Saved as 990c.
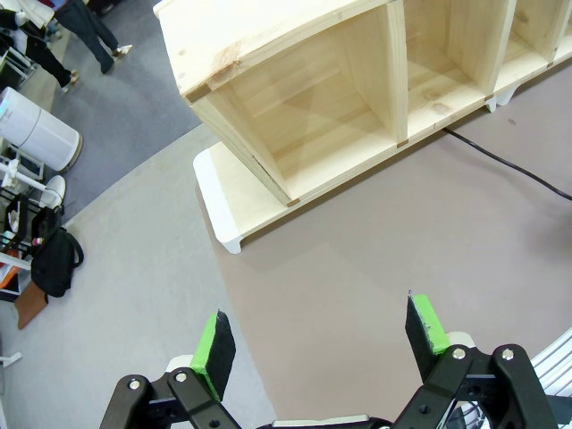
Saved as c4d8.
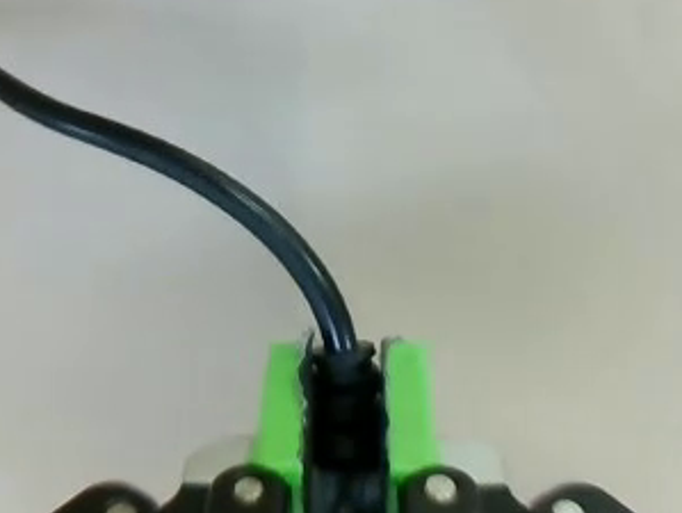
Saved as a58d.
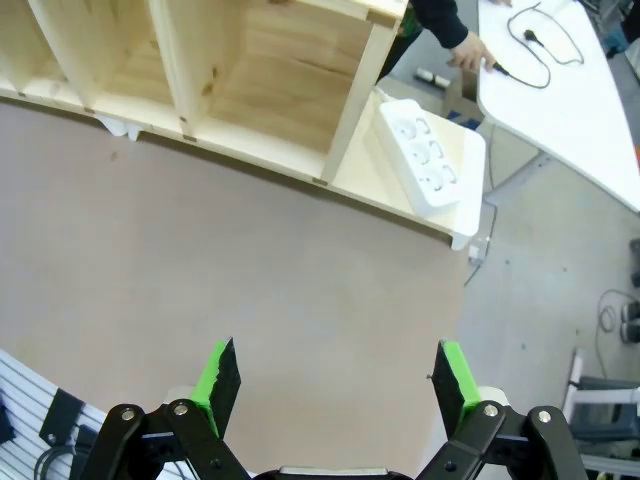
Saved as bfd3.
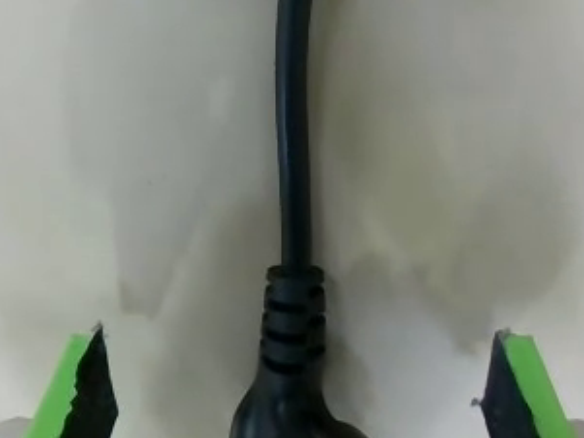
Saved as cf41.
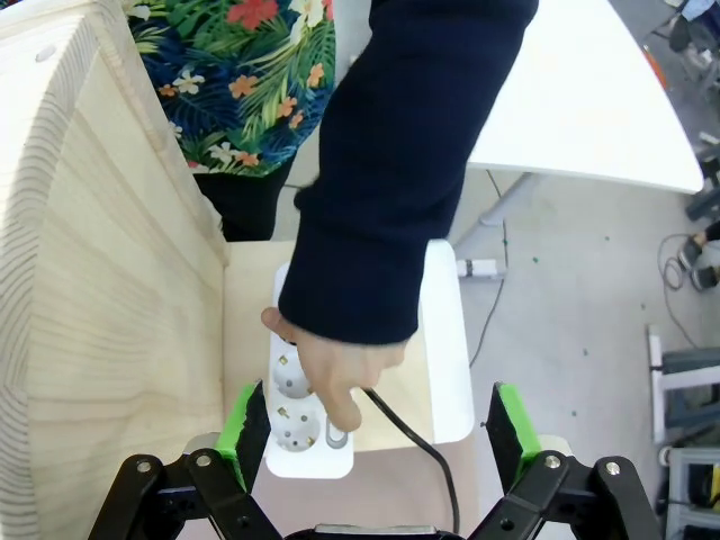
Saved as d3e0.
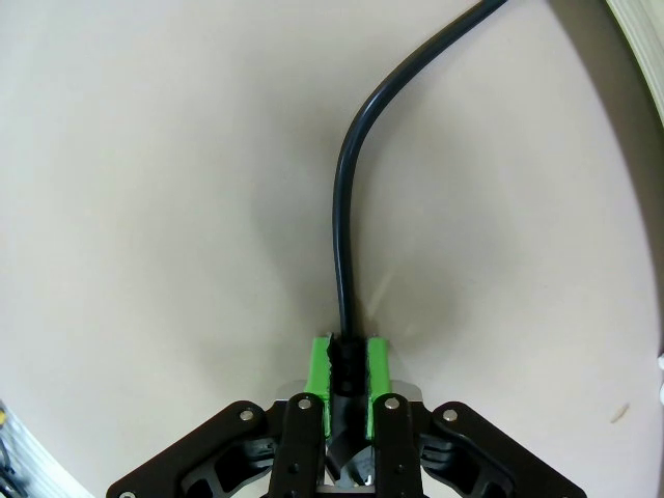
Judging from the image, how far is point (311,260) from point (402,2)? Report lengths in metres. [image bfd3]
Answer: 0.06 m.
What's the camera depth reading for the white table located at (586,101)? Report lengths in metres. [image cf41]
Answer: 0.60 m.
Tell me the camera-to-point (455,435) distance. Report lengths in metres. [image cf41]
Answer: 0.35 m.
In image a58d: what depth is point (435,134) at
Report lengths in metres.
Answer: 0.50 m.
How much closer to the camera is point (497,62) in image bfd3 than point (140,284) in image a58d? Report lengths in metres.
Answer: 0.32 m.
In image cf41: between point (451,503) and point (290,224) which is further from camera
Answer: Point (290,224).
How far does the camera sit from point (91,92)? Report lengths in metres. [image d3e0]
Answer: 0.13 m.
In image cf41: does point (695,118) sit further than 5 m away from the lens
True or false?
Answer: False.
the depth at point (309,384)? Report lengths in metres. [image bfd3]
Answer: 0.15 m.
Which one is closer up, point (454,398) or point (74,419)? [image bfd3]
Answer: Point (74,419).
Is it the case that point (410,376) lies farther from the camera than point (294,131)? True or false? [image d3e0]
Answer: True.
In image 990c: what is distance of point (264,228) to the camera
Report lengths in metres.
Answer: 0.56 m.
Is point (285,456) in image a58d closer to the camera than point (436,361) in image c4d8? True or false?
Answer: False.
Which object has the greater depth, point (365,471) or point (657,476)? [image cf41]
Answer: Point (657,476).
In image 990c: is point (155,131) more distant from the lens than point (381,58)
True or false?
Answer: True.
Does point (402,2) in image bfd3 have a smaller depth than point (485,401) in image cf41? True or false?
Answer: True.
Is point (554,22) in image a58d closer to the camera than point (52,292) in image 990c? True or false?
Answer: True.
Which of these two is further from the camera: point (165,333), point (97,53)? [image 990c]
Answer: Point (97,53).
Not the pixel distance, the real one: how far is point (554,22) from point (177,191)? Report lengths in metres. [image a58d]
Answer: 1.35 m.
